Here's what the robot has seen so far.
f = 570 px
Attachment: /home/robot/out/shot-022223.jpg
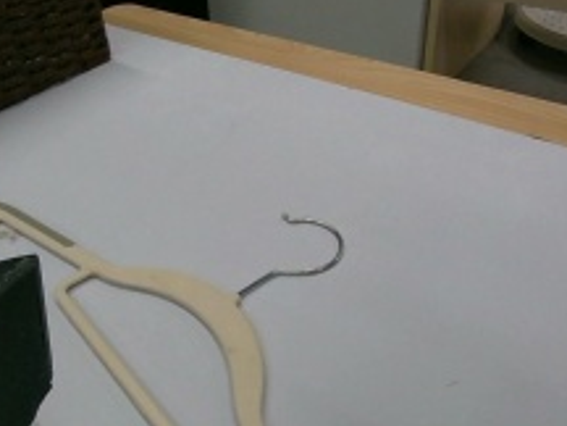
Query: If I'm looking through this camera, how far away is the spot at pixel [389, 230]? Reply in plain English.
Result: 34.3cm from the camera.
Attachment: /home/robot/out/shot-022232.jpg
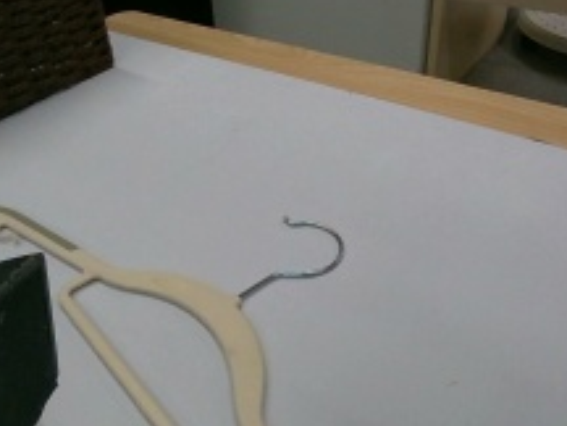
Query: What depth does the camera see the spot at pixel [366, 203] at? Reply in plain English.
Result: Around 36.8cm.
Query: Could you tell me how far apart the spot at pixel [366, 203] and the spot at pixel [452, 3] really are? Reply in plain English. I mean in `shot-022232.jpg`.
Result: Close to 132.7cm.
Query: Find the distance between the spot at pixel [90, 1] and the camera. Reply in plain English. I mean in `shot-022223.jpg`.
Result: The camera is 51.5cm from the spot at pixel [90, 1].
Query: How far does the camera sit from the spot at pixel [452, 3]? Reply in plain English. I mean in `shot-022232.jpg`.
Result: It's about 152.0cm away.
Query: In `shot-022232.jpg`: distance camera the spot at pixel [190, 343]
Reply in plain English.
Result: Maybe 28.7cm.
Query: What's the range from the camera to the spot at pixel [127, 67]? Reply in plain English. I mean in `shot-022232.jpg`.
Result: The camera is 55.9cm from the spot at pixel [127, 67].
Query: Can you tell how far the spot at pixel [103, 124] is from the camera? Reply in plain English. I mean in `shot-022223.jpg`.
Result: Estimated at 45.8cm.
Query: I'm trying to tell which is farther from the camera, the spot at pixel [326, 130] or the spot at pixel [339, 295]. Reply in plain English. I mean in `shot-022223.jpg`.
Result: The spot at pixel [326, 130].
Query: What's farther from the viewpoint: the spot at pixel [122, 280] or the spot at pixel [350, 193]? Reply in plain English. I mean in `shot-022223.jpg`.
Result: The spot at pixel [350, 193], it's more distant.
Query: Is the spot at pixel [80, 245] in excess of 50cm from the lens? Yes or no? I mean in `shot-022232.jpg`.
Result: No.
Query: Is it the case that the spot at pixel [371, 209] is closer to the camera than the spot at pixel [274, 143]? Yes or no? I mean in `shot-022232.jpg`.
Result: Yes.
